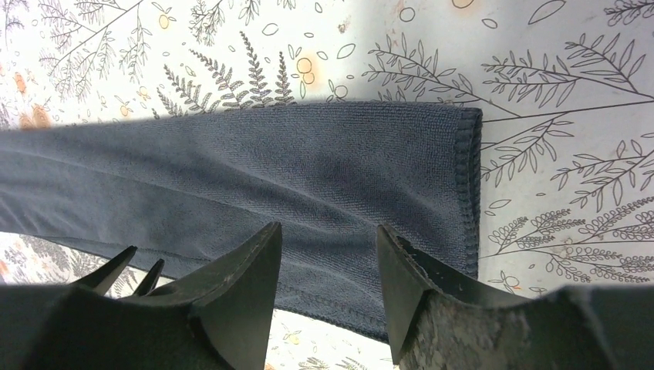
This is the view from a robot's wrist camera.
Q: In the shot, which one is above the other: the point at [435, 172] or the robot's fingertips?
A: The point at [435, 172].
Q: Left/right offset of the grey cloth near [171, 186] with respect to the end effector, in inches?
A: Left 4.7 inches.
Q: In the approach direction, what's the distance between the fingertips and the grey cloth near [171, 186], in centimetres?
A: 7.8 centimetres.
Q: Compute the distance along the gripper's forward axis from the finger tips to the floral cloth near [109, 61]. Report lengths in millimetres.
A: 151 millimetres.
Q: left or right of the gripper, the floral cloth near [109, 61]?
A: Left.
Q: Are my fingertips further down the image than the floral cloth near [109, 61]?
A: Yes.
